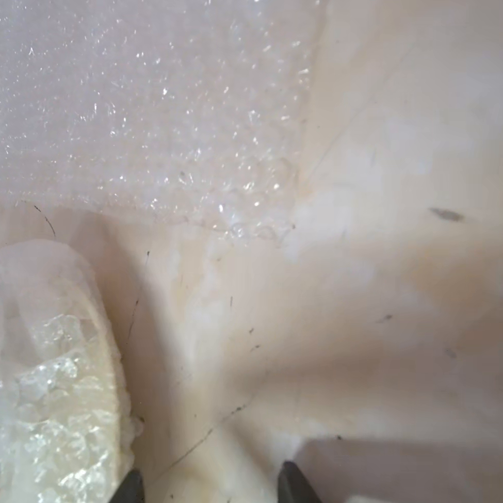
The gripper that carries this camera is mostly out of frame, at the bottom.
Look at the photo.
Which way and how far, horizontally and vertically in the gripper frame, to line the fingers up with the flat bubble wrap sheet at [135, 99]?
1.3 in to the left; 3.7 in up.
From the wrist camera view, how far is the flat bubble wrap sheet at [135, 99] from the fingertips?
6.1 in.
